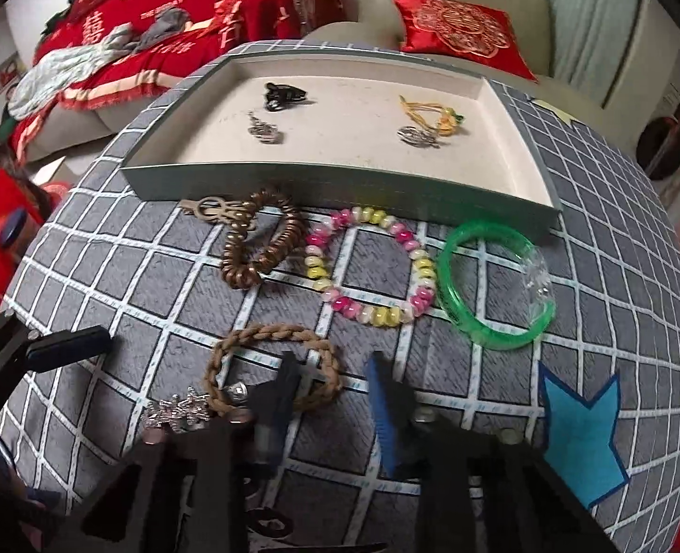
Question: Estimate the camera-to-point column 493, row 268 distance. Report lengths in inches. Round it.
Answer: About 6 inches.

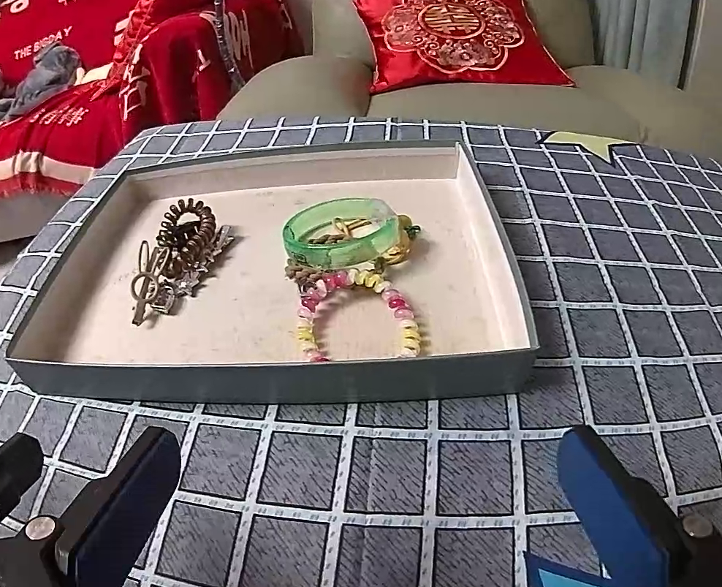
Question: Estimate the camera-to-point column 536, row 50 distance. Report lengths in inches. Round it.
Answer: About 32 inches.

